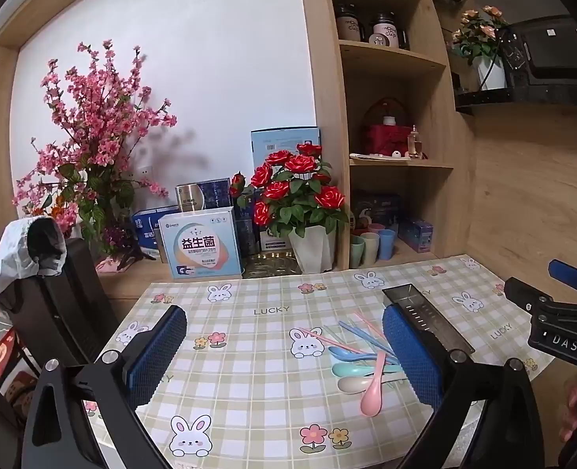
measured depth of the point at [394, 332]: 9.5 cm
camera-to-point at [305, 231] distance: 72.9 cm
sensor-to-point at [246, 323] distance: 56.0 cm
